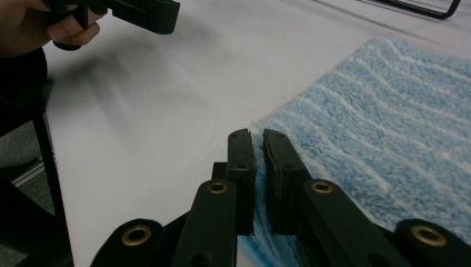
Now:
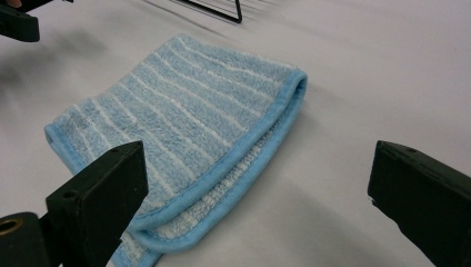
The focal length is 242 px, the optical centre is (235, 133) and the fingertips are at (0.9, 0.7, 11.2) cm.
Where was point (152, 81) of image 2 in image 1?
[370, 109]
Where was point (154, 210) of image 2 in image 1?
out of view
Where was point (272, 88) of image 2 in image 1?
out of view
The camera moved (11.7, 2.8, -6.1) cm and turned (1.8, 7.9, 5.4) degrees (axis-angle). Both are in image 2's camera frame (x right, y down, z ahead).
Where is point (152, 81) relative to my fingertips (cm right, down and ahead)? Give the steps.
Match in image 1: (370, 109)
Lens distortion: small
Without the rotation = (370, 109) rotated by (-1.8, -7.9, -5.4) degrees = (327, 108)
Disparity in x = 327 - 152 = 175 px
Pixels from centre = 327 - 235 = 92 px
Depth = (focal length * move right - pixels from centre * move ahead) / disparity = (242 * 11.7 - 92 * (-6.1)) / 175 = (2831.4 - (-561.2)) / 175 = 3392.6 / 175 = 19.4 cm
Right of the camera = (x - centre x) * depth / focal length = (152 - 235) * 19.4 / 242 = -6.7 cm
Down from the camera = (y - centre y) * depth / focal length = (81 - 133) * 19.4 / 242 = -4.2 cm
Offset = (right, down, depth) - fingertips = (-6.7, -4.2, 19.4) - (0.9, 0.7, 11.2) = (-7.6, -4.9, 8.2) cm
Would closing now pinch that exact spot? no
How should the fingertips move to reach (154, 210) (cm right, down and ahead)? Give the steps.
Match in image 1: out of view, so can't triangulate
Depth ~ 13.0 cm
Right of the camera = (x - centre x) * depth / focal length = (154 - 235) * 13.0 / 242 = -4.4 cm
Down from the camera = (y - centre y) * depth / focal length = (210 - 133) * 13.0 / 242 = 4.1 cm
Offset = (right, down, depth) - fingertips = (-4.4, 4.1, 13.0) - (0.9, 0.7, 11.2) = (-5.3, 3.4, 1.8) cm
Would closing now pinch that exact spot? no
